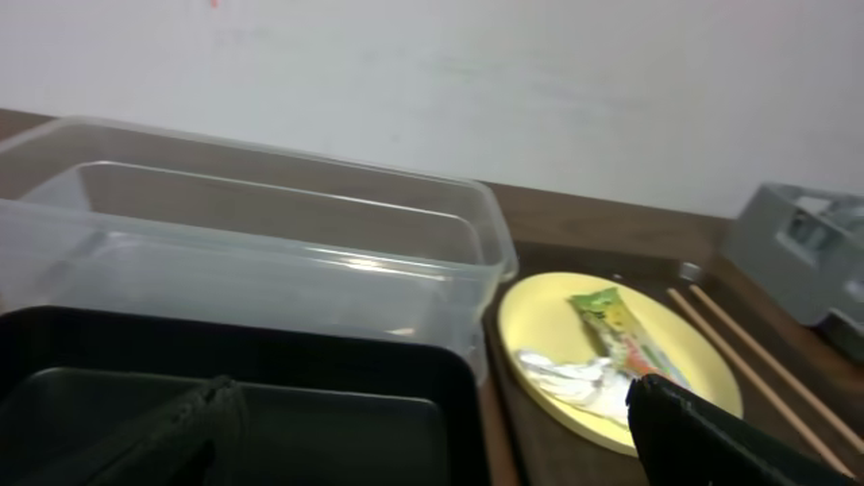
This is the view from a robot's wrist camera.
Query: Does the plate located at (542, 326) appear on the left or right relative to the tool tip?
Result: right
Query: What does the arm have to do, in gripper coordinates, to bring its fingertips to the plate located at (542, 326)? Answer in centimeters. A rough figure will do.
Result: right: 9, down: 15, forward: 23
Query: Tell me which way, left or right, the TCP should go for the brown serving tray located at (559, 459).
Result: right
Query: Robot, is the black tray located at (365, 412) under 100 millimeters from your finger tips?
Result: No.
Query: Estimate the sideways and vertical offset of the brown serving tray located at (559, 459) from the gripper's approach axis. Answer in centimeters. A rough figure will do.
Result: right: 8, down: 17
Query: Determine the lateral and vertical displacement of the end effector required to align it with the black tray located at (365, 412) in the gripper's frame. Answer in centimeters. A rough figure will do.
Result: left: 4, down: 14
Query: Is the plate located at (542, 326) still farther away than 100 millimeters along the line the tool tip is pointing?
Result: Yes.
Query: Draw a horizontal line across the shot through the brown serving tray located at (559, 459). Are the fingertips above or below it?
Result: Above.
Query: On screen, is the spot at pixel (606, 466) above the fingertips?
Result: No.
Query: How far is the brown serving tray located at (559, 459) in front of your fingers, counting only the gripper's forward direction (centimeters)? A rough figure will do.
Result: 11
